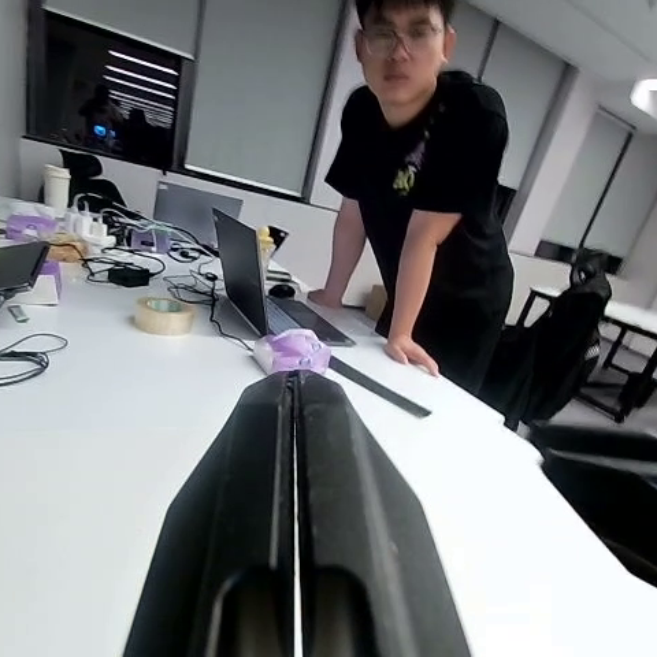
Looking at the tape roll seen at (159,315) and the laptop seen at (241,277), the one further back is the laptop.
